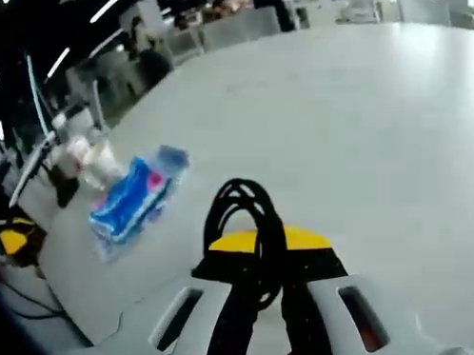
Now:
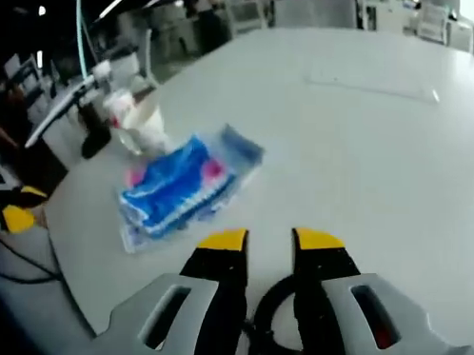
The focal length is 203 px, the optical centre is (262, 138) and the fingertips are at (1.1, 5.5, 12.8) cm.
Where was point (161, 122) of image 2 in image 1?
[112, 152]
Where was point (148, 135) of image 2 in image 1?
[103, 165]
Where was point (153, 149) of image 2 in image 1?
[110, 177]
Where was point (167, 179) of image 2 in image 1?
[121, 194]
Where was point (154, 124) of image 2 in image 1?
[107, 155]
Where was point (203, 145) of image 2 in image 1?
[143, 162]
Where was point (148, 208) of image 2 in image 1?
[113, 223]
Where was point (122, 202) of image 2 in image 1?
[92, 221]
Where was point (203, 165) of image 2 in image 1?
[147, 178]
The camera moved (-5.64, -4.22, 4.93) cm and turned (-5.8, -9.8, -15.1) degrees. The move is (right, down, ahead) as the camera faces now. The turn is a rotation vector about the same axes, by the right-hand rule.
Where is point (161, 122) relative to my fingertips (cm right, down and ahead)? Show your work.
Match in image 1: (112, 152)
Lens distortion: too large to triangulate
Depth by eye ≈ 27.1 cm
Right of the camera ≈ -14.9 cm
Down from the camera ≈ -2.4 cm
From the fingertips = (right, down, depth) − fingertips = (-14.9, -2.4, 27.1) − (1.1, 5.5, 12.8) = (-16.0, -7.9, 14.3) cm
Would closing now pinch that exact spot? no
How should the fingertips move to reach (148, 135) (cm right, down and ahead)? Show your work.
Match in image 1: (103, 165)
Lens distortion: too large to triangulate
Depth by eye ≈ 25.0 cm
Right of the camera ≈ -16.0 cm
Down from the camera ≈ -0.4 cm
From the fingertips = (right, down, depth) − fingertips = (-16.0, -0.4, 25.0) − (1.1, 5.5, 12.8) = (-17.1, -5.9, 12.2) cm
Would closing now pinch that exact spot? no
